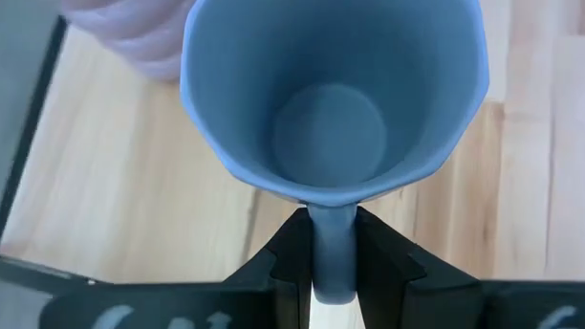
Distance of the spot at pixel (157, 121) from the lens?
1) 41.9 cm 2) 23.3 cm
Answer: 2)
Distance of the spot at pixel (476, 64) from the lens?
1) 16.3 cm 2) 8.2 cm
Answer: 2)
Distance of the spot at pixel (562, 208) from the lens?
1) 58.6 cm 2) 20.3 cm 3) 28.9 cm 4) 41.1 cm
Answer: 3)
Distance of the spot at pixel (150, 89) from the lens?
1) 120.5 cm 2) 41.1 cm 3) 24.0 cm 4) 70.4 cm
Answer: 3)
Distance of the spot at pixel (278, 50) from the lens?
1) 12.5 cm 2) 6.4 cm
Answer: 1)
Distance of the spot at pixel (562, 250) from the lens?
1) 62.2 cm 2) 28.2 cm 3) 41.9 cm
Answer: 2)
